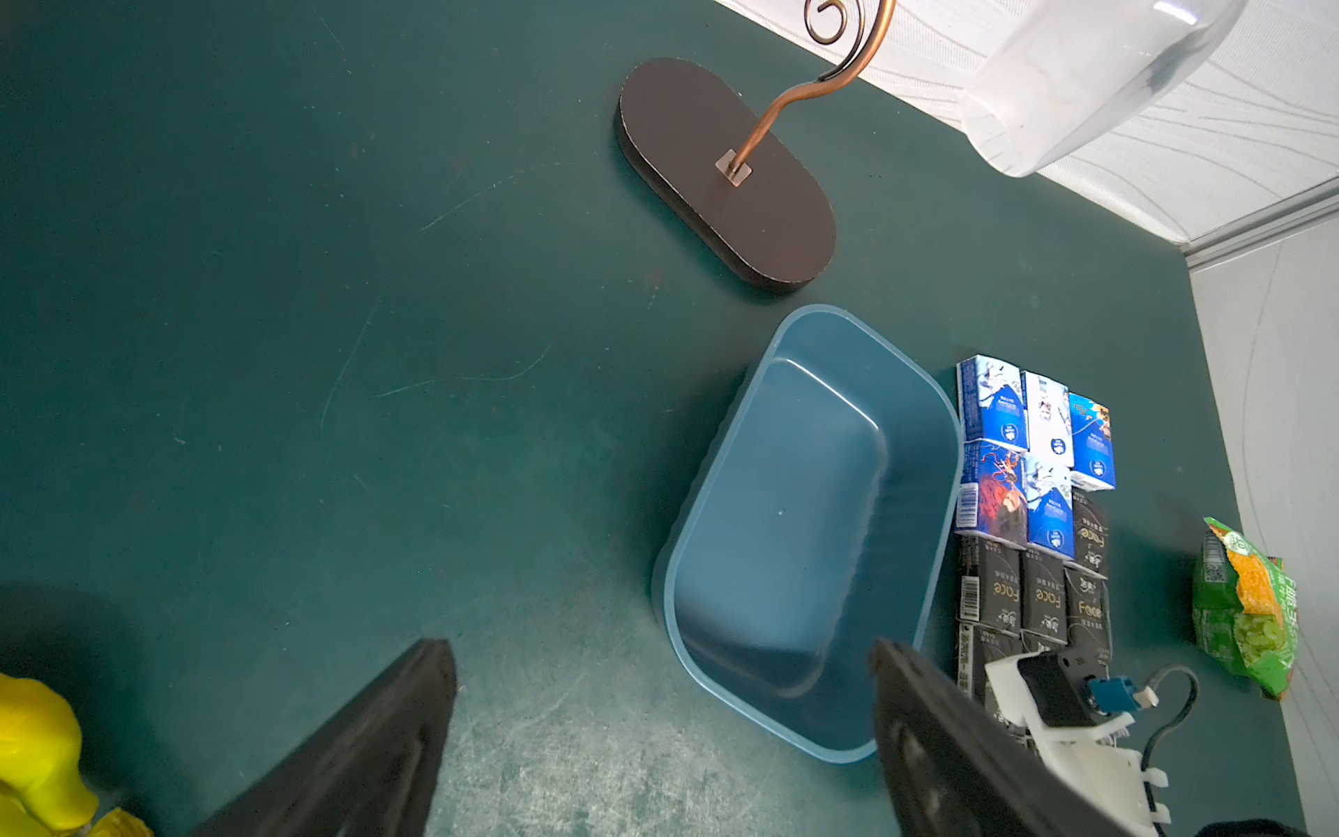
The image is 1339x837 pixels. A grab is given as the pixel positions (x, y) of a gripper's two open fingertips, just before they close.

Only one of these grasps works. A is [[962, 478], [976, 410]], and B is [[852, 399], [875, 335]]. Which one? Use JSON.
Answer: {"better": "B", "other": "misses"}

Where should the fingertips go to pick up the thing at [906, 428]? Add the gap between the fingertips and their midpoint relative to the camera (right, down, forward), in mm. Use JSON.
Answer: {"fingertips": [[690, 712], [724, 655]], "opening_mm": 34, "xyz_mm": [26, 150, 273]}

